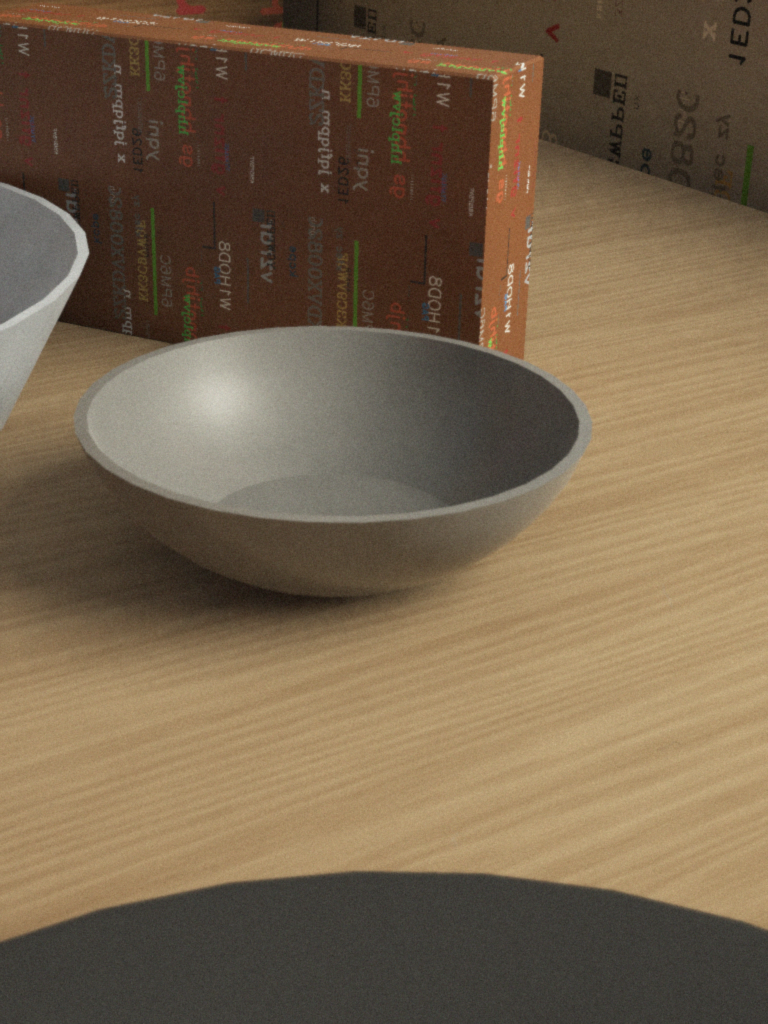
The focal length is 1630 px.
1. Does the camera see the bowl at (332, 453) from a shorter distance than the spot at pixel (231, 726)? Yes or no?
no
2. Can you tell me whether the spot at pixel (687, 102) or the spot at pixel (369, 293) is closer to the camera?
the spot at pixel (369, 293)
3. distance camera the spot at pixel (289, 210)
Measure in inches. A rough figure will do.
approximately 19 inches
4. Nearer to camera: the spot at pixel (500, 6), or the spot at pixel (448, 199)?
the spot at pixel (448, 199)
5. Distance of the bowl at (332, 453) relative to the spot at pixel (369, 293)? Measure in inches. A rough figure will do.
approximately 3 inches
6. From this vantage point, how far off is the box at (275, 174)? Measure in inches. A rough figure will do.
approximately 19 inches
